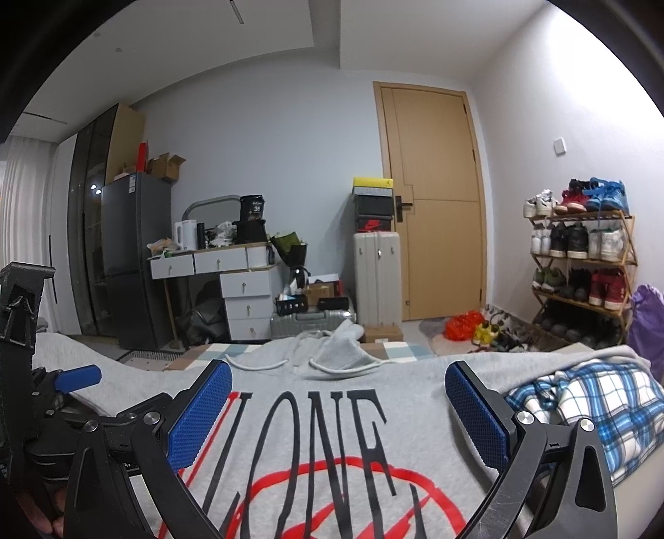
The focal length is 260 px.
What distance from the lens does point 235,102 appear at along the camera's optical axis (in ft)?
5.67

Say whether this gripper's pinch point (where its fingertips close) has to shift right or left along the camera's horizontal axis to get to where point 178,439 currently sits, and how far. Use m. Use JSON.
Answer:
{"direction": "left", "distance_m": 0.057}

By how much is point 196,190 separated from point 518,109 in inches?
106.45

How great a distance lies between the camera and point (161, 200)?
1.71 metres

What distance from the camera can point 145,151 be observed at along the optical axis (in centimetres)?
156.4

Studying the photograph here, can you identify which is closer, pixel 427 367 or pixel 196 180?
pixel 427 367

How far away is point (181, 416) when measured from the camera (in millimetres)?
70

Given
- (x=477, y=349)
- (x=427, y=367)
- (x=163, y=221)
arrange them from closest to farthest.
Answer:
(x=427, y=367) → (x=477, y=349) → (x=163, y=221)

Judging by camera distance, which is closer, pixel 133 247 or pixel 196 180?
pixel 133 247

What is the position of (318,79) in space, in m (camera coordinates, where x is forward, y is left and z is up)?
(1.721, 0.189, 1.850)

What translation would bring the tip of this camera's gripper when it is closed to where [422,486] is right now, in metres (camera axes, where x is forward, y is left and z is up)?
(0.091, -0.096, -0.199)

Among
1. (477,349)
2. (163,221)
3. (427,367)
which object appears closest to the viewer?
(427,367)

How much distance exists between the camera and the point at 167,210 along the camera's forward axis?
1822 mm

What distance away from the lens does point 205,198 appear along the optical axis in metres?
1.88

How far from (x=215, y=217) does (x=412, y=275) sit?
170.8 centimetres

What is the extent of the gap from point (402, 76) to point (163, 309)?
9.669ft

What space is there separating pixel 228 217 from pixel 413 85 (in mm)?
2041

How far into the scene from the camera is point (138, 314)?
1.56 meters

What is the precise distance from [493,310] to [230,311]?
195.7cm

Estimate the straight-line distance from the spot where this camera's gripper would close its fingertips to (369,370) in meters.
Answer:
0.41

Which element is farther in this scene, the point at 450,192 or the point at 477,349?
the point at 450,192

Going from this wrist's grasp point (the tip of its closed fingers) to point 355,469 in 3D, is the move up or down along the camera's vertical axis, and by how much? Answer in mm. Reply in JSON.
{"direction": "down", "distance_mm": 197}

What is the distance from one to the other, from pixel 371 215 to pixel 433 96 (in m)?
1.46

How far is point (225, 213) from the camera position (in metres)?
1.87

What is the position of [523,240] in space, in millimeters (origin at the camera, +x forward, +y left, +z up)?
(1532, -1368, 346)

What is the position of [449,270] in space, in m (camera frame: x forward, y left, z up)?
(2.050, -0.934, 0.136)

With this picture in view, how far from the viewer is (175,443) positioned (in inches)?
2.38
